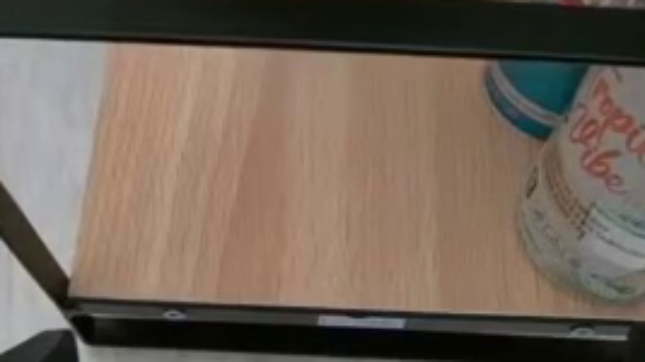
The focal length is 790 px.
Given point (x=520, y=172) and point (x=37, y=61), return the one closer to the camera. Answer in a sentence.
Point (x=520, y=172) is the nearer one.
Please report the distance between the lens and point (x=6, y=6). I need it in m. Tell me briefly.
Somewhere near 0.122 m.
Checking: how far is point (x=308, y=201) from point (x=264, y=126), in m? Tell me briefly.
Around 0.032 m, point to point.
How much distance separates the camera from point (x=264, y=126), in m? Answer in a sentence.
I'd estimate 0.272 m.
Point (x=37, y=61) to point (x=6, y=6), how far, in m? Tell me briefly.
Roughly 0.228 m.
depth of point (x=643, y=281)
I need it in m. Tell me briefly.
Depth: 0.227 m.
